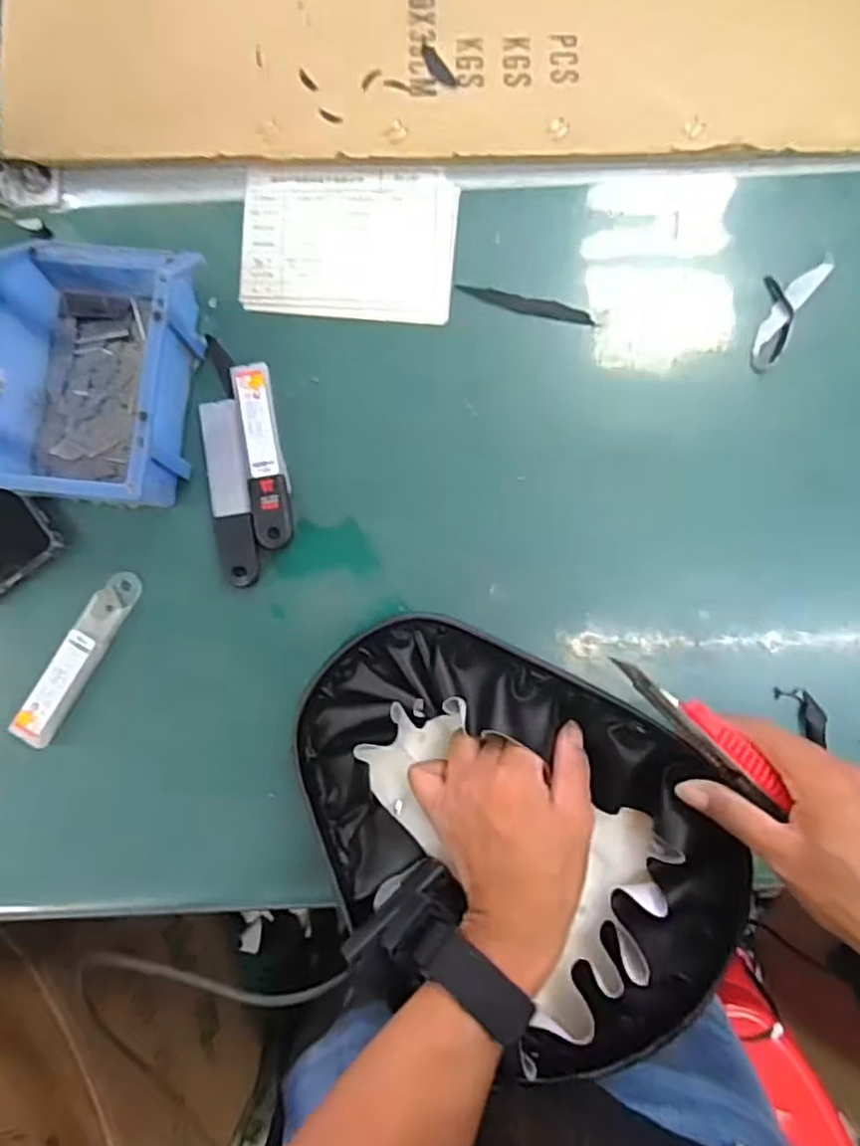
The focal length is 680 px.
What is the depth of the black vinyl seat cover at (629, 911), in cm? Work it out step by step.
Edges: (324, 665), (705, 1002)
True size ≈ 28.9 cm
Size in the image = sqrt((705 - 324)^2 + (1002 - 665)^2) = 509 px
Distance = focal length * true size / size in the image = 680 * 28.9 / 509 = 38.6 cm
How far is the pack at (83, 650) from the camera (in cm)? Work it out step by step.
Edges: (132, 573), (23, 742)
True size ≈ 13.5 cm
Size in the image = sqrt((132 - 23)^2 + (742 - 573)^2) = 201 px
Distance = focal length * true size / size in the image = 680 * 13.5 / 201 = 45.7 cm
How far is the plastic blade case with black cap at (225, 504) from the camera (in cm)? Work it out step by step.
Edges: (216, 401), (242, 587)
True size ≈ 12.9 cm
Size in the image = sqrt((242 - 216)^2 + (587 - 401)^2) = 188 px
Distance = focal length * true size / size in the image = 680 * 12.9 / 188 = 46.7 cm
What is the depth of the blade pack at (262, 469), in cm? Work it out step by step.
Edges: (250, 364), (278, 551)
True size ≈ 12.9 cm
Size in the image = sqrt((278 - 250)^2 + (551 - 364)^2) = 189 px
Distance = focal length * true size / size in the image = 680 * 12.9 / 189 = 46.4 cm
